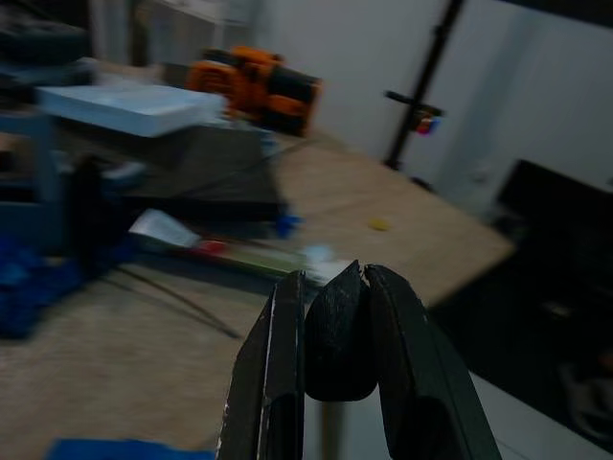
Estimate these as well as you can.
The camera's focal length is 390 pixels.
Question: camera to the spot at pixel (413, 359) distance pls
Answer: The camera sees the spot at pixel (413, 359) at a depth of 7 cm.

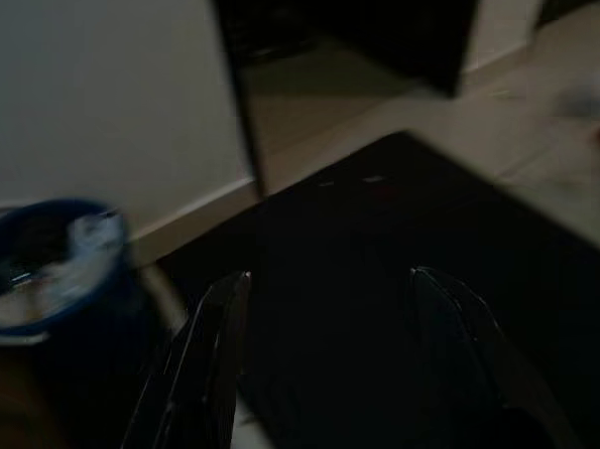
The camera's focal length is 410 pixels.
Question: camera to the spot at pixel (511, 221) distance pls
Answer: The camera sees the spot at pixel (511, 221) at a depth of 102 cm.

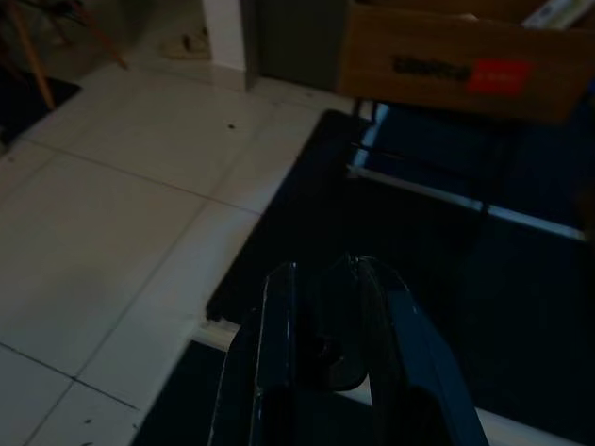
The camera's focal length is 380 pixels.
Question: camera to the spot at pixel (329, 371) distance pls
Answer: The camera sees the spot at pixel (329, 371) at a depth of 8 cm.

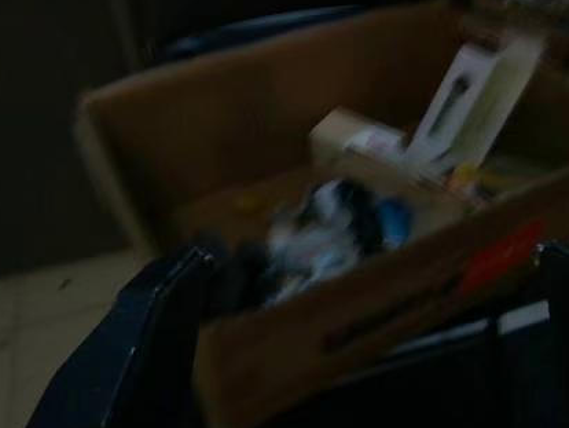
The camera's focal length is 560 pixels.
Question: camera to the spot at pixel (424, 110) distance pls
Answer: The camera sees the spot at pixel (424, 110) at a depth of 76 cm.

